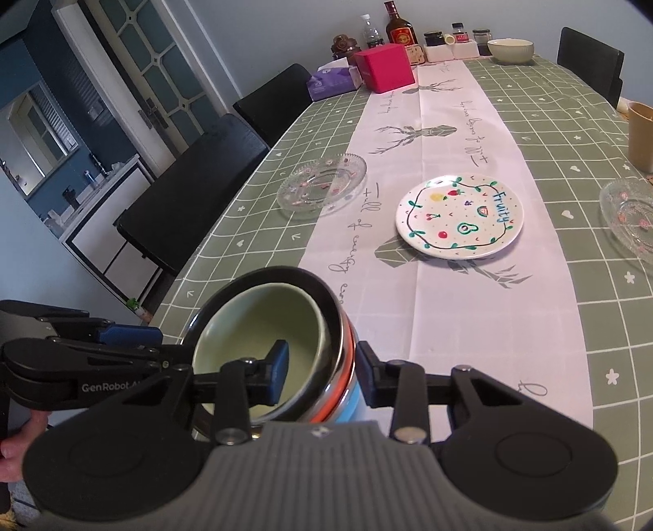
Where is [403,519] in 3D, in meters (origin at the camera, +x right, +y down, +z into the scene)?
(0.013, 0.037, 0.034)

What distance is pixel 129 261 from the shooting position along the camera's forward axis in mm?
1618

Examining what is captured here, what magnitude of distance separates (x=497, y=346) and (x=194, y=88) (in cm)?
178.0

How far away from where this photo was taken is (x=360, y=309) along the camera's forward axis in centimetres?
28.8

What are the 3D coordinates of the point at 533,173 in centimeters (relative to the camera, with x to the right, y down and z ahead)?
(27.7, -13.3, 31.1)

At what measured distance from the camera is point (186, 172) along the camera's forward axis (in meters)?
0.547

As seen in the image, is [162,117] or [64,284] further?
[162,117]

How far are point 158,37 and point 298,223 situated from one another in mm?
1623

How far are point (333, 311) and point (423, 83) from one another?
2.497 ft

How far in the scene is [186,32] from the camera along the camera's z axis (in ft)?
3.129

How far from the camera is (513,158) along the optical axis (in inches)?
13.46

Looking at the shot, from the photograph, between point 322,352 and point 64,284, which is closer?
point 322,352

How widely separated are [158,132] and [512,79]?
198.9 centimetres

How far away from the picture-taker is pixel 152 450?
0.153 feet

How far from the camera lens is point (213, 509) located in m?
0.036

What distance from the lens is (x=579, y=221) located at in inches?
9.44

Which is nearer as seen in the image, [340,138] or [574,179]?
[574,179]
